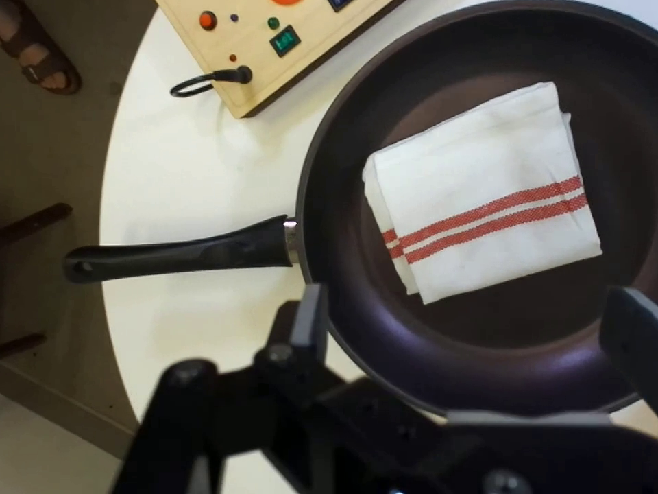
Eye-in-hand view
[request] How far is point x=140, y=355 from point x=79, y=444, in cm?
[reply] That's roughly 153.3cm.
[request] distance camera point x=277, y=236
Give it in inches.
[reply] That's 15.8in.
